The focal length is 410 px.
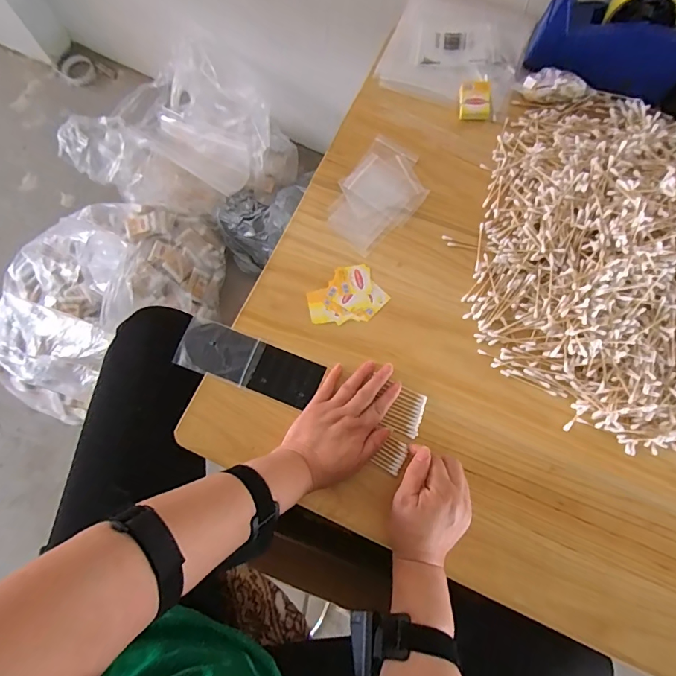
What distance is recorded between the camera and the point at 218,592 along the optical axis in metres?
0.52

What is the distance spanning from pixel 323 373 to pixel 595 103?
552mm

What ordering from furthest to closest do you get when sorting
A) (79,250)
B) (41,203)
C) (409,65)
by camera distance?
(41,203) > (79,250) > (409,65)

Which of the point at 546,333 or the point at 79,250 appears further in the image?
the point at 79,250

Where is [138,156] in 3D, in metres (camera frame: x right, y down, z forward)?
(-0.495, -0.451, 1.031)

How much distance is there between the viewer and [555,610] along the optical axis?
0.47m

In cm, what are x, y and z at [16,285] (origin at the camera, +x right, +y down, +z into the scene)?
(-77.4, -12.6, 99.7)

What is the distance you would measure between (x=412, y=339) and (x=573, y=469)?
9.71 inches

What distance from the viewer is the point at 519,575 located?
0.48 m

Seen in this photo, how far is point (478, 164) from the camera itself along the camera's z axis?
587 mm

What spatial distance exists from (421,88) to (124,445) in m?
0.66

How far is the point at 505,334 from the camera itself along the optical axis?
533 mm

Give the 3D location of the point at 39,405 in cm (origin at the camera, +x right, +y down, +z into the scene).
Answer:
(-68.1, 15.3, 94.4)

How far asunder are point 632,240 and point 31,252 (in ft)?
3.98

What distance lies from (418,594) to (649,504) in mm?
317

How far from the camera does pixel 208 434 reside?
0.50 meters

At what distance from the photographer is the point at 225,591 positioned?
1.728ft

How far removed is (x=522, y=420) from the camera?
1.683ft

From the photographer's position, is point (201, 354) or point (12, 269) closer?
point (201, 354)

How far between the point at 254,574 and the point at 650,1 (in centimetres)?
88.8

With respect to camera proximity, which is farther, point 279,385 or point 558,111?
point 558,111

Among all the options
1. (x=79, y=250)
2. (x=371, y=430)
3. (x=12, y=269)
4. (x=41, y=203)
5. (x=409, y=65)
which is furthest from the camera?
(x=41, y=203)

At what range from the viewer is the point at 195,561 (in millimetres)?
332
